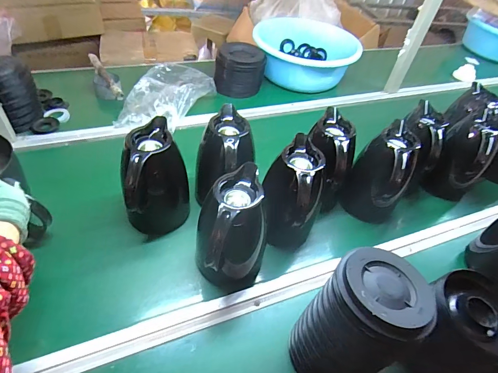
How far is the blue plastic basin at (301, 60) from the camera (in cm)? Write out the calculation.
Endpoints: (252, 34), (363, 52)
Physical span ≈ 40.6 cm
Span in the image = √((363 − 252)² + (52 − 34)²) = 112 px
Focal length ≈ 320 px
Depth = focal length × physical span ÷ span in the image = 320 × 40.6 ÷ 112 = 116.0 cm
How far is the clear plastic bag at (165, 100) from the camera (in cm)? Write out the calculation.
Endpoints: (125, 132), (191, 67)
Physical span ≈ 26.4 cm
Span in the image = √((191 − 125)² + (132 − 67)²) = 93 px
Depth = focal length × physical span ÷ span in the image = 320 × 26.4 ÷ 93 = 90.8 cm
